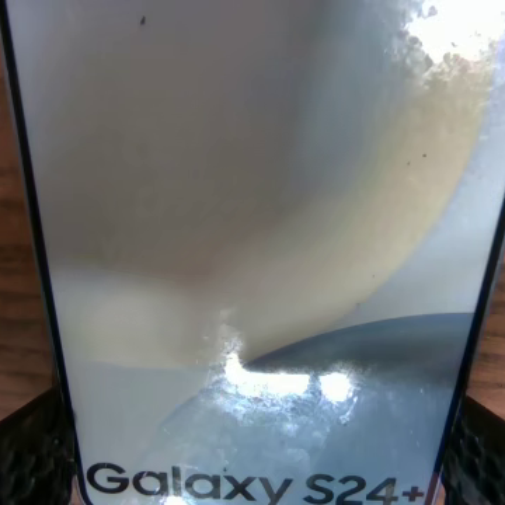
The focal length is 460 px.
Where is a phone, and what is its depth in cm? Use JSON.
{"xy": [275, 145], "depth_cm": 6.4}
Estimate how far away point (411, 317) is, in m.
0.074
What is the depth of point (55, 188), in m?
0.067
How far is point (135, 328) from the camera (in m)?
0.076
